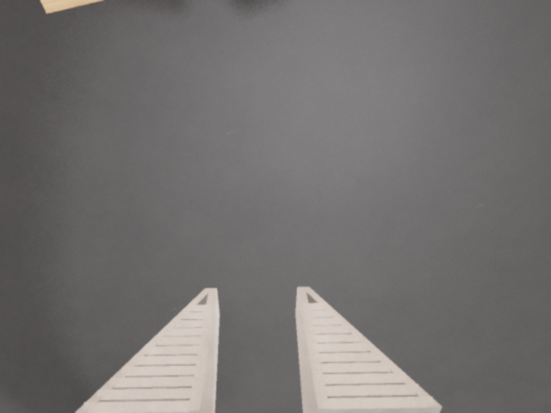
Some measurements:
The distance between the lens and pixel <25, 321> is 40 cm.
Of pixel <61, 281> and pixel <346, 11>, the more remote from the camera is pixel <61, 281>.
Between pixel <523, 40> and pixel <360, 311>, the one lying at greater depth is pixel <360, 311>.
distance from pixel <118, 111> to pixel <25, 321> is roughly 26 cm
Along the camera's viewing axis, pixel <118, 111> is 27 cm out.
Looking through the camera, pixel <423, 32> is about 25 cm away.
